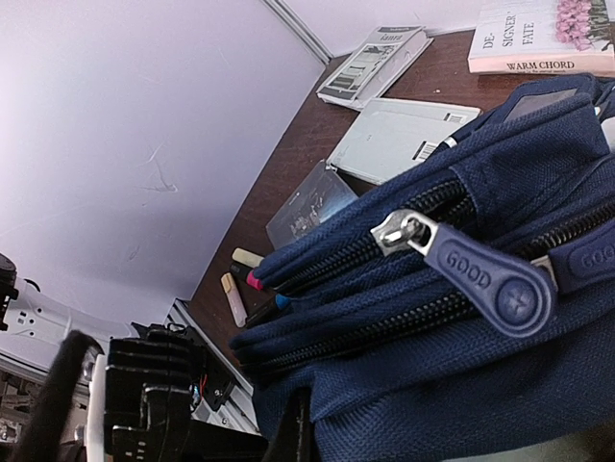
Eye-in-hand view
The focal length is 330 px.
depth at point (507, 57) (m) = 0.35
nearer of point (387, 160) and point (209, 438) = point (209, 438)
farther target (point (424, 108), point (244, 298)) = point (244, 298)
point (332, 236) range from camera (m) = 0.10
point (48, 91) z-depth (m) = 0.43
